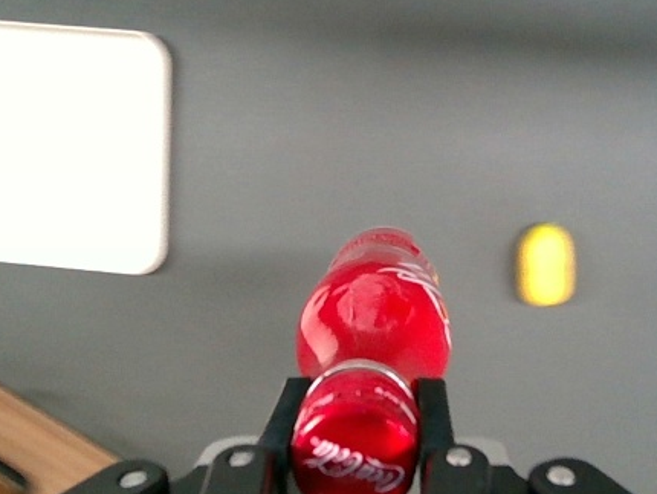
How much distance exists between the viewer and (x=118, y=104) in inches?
25.77

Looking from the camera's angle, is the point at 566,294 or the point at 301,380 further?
the point at 566,294

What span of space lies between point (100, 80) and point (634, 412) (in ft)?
2.276

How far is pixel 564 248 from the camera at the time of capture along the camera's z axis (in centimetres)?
57.4

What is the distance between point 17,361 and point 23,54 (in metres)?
0.350

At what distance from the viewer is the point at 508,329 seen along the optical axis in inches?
25.20

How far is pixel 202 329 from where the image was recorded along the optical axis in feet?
2.270

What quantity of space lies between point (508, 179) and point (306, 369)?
49.1cm

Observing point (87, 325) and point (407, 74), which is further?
point (87, 325)

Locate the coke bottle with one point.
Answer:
[372, 309]

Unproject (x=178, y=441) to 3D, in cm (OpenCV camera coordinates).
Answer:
(-17.3, 22.6, 72.3)

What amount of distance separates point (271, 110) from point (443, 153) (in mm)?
190

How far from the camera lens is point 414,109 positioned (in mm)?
609

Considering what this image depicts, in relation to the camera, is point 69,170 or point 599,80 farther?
point 69,170

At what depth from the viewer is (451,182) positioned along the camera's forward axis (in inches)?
24.34

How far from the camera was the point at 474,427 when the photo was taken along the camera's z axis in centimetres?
66.8

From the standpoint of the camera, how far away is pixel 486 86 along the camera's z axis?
59.3 cm

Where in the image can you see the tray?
[28,144]

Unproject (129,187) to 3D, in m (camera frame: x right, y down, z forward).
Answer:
(-0.217, -0.067, 0.671)
